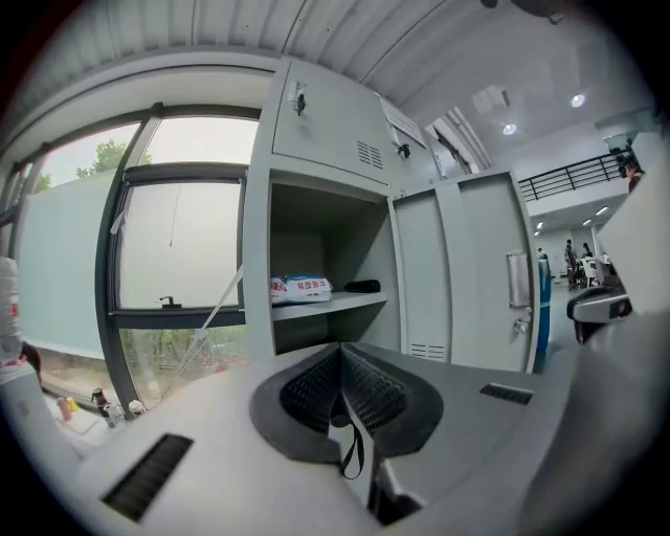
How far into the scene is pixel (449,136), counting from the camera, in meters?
3.206 meters.

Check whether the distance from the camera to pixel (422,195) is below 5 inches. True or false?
False.

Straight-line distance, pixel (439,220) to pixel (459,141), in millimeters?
5985 millimeters.

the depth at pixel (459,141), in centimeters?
330.3 centimeters.

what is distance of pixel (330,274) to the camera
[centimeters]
60.1 centimeters.

